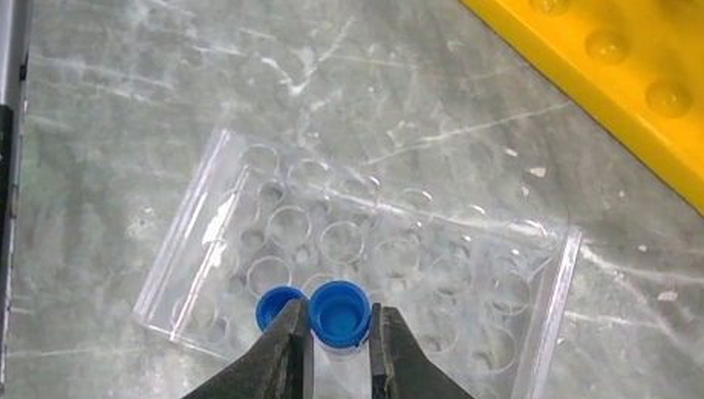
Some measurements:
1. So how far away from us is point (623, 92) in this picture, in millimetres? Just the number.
257
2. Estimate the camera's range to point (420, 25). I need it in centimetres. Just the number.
29.4
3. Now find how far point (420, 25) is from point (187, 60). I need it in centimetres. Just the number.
10.3
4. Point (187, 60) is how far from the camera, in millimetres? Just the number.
295
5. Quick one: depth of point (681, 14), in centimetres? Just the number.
26.8
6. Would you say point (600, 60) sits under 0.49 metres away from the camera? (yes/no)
Yes
